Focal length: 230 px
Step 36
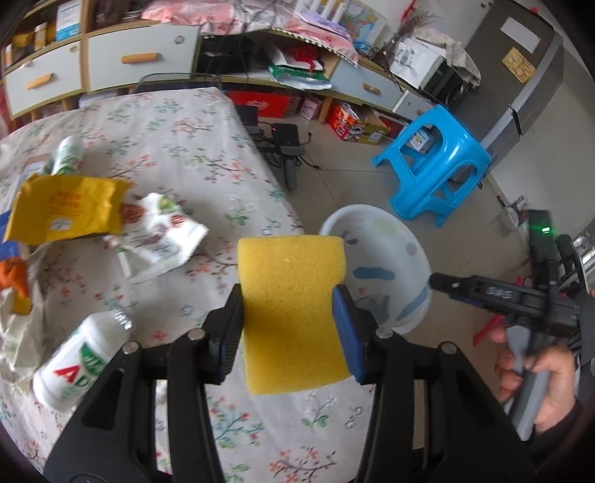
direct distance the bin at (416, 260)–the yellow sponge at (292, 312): 28.5 cm
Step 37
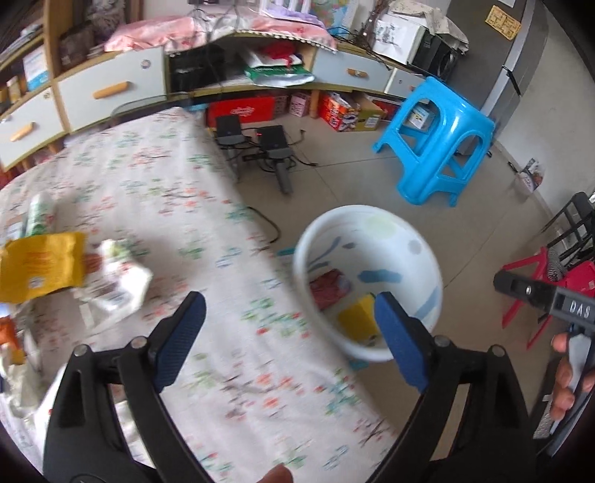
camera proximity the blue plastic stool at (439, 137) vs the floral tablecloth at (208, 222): the floral tablecloth
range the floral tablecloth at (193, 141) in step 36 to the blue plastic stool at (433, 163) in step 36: 83.6 cm
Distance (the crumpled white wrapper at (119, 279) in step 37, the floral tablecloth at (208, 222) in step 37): 10.3 cm
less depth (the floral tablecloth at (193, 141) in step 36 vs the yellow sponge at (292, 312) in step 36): the yellow sponge
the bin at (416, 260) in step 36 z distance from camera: 31.6 cm
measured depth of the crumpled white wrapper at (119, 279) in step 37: 15.2 cm
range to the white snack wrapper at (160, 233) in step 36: 17.2 cm
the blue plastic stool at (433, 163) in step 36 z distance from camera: 72.4 cm
